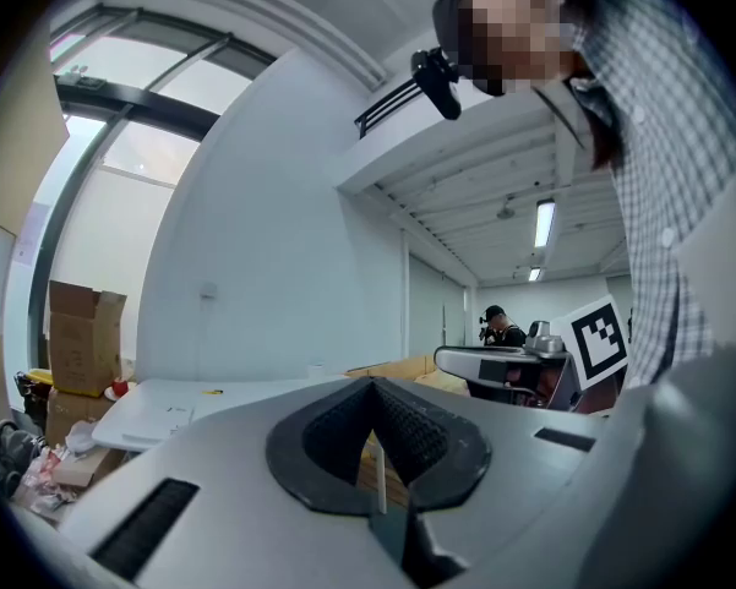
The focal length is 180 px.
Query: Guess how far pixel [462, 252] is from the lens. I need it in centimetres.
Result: Roughly 335 centimetres.
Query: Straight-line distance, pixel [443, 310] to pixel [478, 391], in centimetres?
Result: They're about 388 centimetres apart.
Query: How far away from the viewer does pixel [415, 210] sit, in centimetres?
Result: Roughly 226 centimetres from the viewpoint.
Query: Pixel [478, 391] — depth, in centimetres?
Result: Somewhere near 17 centimetres.
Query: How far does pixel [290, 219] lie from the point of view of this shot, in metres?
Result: 1.24 metres.
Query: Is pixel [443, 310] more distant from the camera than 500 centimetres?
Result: Nope.
